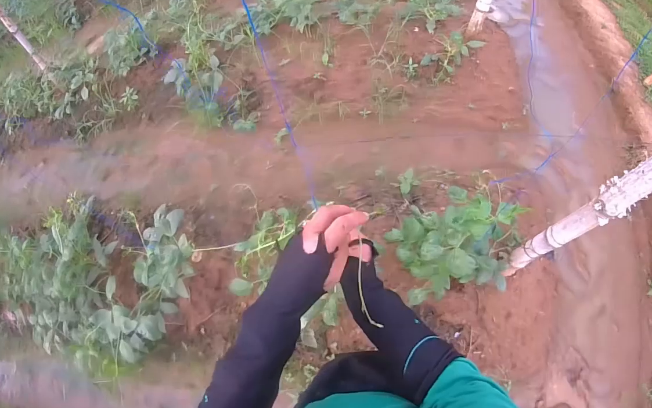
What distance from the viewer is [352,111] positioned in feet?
5.09

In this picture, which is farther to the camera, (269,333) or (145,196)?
(145,196)

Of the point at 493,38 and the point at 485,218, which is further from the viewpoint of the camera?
the point at 493,38

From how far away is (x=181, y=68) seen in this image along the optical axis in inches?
59.66

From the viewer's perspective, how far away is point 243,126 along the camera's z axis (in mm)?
1548

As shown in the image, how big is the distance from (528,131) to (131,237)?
75.22 inches

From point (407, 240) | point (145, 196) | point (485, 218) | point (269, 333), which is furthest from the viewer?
point (145, 196)

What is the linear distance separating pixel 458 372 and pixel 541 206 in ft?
4.08

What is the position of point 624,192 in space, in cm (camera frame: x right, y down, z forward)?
(56.8, -4.9, 50.8)

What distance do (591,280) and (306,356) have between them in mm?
1303

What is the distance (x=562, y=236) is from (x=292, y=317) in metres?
0.70

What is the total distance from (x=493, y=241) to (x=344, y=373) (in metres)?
0.80

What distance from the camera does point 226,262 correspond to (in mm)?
1256

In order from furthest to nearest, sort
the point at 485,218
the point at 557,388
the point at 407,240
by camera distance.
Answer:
the point at 557,388
the point at 407,240
the point at 485,218

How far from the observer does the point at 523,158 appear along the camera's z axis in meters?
1.47

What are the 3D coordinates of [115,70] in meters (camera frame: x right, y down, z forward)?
(-1.118, -0.758, 1.587)

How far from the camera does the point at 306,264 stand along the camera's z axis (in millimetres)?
377

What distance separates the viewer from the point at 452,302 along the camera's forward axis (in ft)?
3.78

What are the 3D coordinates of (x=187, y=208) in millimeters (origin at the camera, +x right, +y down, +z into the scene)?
(-589, 8, 1446)

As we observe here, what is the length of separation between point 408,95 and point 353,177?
473 mm

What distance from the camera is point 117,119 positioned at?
5.419 feet

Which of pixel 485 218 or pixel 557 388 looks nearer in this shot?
pixel 485 218

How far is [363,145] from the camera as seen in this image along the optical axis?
4.959ft
